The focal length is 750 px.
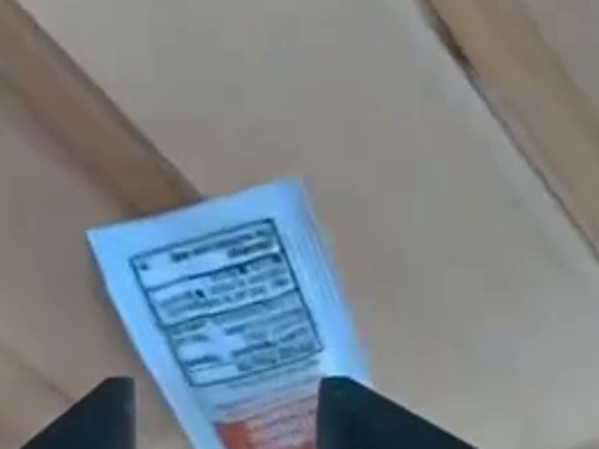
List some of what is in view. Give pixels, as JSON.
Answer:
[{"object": "small flat white printed packet", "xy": [231, 337]}]

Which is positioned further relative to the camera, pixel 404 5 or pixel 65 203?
pixel 65 203

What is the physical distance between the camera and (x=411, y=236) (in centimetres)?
13.0

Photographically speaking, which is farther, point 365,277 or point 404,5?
point 365,277

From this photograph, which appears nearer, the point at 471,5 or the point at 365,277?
the point at 471,5

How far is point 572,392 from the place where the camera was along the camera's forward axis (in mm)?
148

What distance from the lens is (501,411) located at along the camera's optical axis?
0.151 metres

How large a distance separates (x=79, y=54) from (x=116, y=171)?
21mm

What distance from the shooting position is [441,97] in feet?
0.382

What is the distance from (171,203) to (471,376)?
0.065m

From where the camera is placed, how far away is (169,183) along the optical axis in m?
0.126

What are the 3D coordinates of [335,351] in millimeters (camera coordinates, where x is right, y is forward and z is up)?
(6, 146, -25)

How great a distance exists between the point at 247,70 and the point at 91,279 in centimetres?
5.3

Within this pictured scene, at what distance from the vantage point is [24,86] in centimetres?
11.8

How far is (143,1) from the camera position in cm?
11.0

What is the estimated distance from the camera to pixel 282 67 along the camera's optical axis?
0.376 ft

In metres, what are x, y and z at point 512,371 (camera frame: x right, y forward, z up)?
(0.039, 0.145, -0.028)
